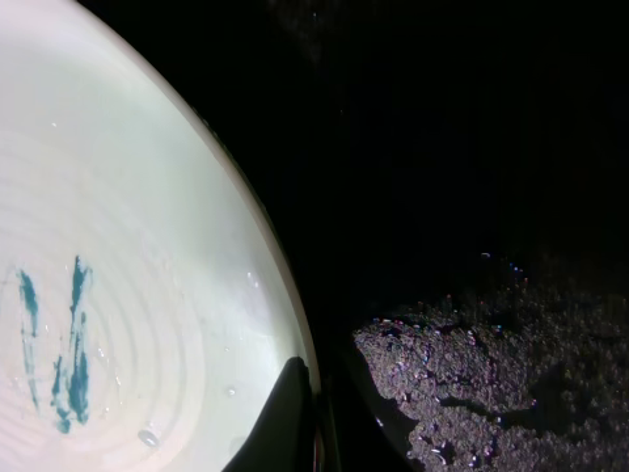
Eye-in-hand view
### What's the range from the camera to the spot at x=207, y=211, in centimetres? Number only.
10.7

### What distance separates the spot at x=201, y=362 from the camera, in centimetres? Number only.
11.9

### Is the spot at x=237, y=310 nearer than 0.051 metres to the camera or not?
Nope

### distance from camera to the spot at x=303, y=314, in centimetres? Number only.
11.1

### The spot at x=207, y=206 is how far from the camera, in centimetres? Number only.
10.6

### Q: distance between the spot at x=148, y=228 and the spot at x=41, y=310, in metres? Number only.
0.048

